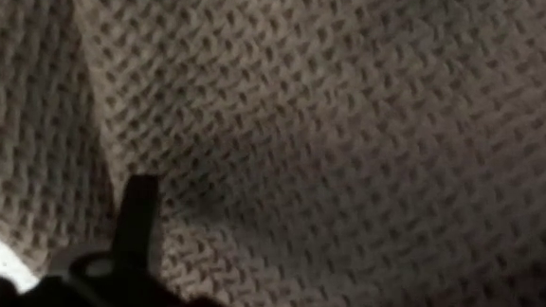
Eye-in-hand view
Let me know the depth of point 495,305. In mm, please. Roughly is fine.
Around 144 millimeters.
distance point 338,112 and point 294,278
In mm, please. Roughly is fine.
They're about 37 millimeters apart.
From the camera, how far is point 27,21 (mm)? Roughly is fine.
Estimated at 136 millimeters.
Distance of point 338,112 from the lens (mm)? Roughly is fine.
Roughly 139 millimeters from the viewpoint.
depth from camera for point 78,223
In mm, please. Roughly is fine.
About 152 millimeters.
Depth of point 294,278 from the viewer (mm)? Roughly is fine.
149 millimeters from the camera.
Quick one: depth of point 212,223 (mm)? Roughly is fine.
Roughly 151 millimeters.
